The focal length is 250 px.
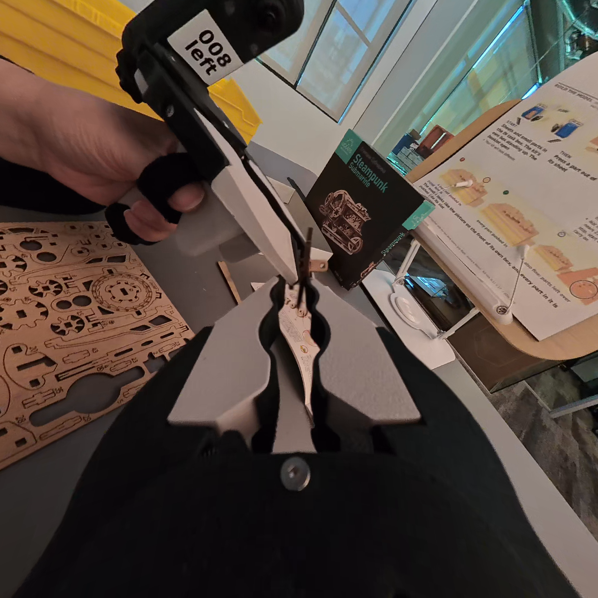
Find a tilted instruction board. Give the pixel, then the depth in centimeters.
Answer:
(517, 210), 33.5 centimeters

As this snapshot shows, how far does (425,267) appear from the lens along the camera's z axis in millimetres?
4016

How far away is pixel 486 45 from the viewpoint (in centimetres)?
308.3

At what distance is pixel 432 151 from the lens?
10.851 ft

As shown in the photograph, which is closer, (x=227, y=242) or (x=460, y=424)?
(x=460, y=424)

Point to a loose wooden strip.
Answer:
(230, 280)

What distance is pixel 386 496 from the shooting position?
0.154ft

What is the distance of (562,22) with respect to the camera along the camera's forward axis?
2822 mm

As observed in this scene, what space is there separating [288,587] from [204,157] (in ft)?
0.476

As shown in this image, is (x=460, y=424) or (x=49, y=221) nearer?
(x=460, y=424)

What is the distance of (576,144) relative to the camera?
12.54 inches

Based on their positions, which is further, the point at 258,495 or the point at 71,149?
the point at 71,149

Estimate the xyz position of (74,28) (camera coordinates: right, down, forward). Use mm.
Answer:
(-233, -282, 261)

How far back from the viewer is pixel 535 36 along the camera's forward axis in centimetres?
316.7

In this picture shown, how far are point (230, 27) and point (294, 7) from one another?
3.9cm

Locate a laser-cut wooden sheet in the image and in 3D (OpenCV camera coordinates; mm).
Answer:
[64, 323], at (-155, 16, 166)

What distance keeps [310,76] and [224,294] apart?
327.1cm

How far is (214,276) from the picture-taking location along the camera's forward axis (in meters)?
0.271

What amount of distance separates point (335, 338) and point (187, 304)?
0.182 metres

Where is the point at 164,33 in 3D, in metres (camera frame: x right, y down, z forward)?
(-0.078, -0.154, 0.146)

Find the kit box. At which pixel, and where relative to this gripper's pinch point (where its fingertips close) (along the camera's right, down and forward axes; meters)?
[362,210], offset (0.099, -0.122, 0.230)
